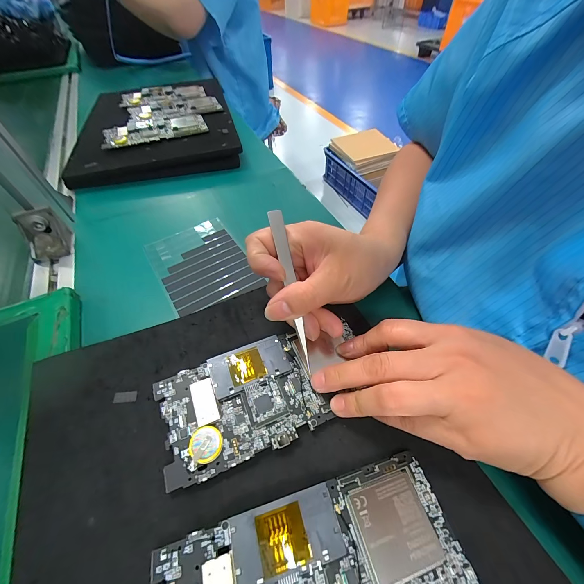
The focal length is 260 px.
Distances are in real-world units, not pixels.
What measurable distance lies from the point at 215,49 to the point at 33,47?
434mm

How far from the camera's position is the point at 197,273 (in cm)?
28.4

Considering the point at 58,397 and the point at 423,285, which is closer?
the point at 58,397

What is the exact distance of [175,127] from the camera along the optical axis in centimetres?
41.0

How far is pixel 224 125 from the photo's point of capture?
0.430 m

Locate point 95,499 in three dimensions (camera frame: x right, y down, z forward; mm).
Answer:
(-112, 118, 150)

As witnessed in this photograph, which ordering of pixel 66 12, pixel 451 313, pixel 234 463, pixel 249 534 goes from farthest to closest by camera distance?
pixel 66 12
pixel 451 313
pixel 234 463
pixel 249 534

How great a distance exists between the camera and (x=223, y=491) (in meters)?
0.160

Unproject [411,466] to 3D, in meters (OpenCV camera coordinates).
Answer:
(0.075, 0.110, 0.167)

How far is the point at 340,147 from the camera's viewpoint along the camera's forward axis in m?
1.400

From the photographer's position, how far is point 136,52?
70.8cm

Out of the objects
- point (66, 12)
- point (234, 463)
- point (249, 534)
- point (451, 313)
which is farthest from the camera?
point (66, 12)

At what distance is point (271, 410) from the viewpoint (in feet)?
0.604

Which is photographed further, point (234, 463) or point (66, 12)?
point (66, 12)

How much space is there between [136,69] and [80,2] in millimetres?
177

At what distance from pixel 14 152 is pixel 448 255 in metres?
0.414

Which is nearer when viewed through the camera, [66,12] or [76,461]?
[76,461]

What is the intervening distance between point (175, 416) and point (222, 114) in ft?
1.576

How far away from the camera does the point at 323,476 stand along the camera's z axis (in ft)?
0.539

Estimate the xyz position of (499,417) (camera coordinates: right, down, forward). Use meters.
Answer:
(0.104, 0.063, 0.133)

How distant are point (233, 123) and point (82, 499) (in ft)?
1.637

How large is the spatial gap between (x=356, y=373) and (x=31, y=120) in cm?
90.2

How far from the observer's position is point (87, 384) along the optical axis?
0.188m
